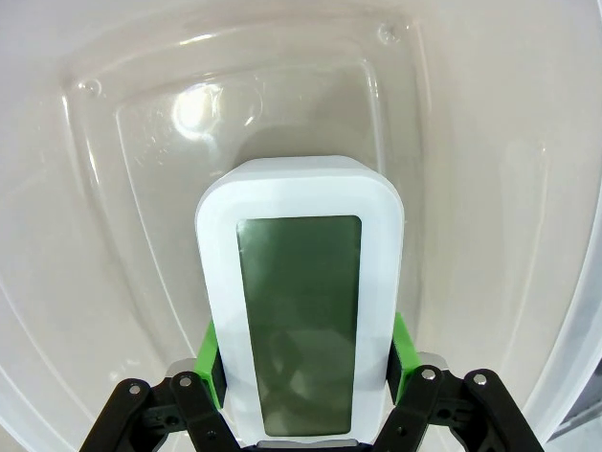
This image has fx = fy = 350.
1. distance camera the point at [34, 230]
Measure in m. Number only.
0.160
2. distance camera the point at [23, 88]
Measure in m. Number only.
0.126
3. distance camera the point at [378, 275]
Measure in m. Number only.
0.107
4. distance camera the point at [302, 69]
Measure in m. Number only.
0.133
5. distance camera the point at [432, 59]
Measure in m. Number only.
0.128
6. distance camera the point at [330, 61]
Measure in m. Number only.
0.132
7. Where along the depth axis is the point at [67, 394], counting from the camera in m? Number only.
0.229
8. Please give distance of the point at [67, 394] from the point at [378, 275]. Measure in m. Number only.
0.288
